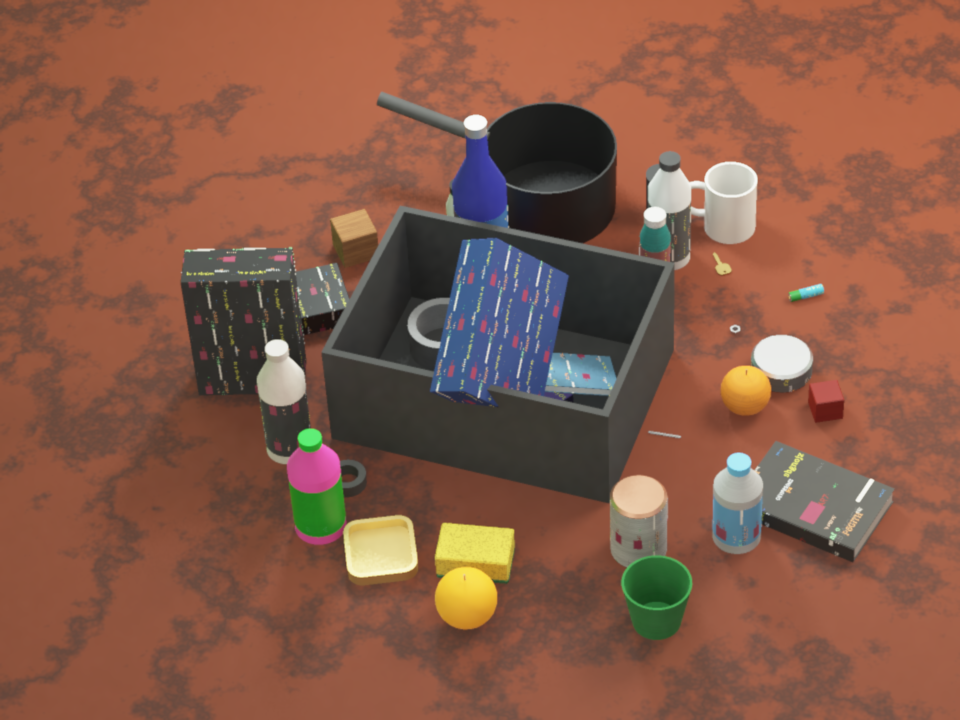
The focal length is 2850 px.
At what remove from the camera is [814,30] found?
4472 millimetres

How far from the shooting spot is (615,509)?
3655mm

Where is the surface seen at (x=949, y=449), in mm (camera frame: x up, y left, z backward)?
(-121, -634, -3845)

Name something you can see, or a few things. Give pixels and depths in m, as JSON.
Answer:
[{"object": "sponge", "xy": [475, 550], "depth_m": 3.702}, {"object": "pot", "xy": [544, 165], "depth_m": 4.272}]

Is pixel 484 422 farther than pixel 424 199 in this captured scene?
No

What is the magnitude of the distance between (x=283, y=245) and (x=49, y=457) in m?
0.508

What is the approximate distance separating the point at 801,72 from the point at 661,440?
80.3 centimetres

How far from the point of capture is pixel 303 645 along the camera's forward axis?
11.996 feet

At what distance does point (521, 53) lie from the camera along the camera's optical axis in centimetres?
446.3

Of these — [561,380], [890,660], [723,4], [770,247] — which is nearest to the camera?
[890,660]

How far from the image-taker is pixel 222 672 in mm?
3631

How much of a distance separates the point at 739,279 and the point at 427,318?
457mm

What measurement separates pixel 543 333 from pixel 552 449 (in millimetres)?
160

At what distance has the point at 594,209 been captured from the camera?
4121 mm

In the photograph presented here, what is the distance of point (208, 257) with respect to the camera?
3.847 metres

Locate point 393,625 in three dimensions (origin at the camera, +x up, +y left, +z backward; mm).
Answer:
(-343, 112, -3673)

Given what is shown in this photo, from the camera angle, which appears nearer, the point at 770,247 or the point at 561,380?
the point at 561,380

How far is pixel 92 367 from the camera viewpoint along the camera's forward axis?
402.2cm
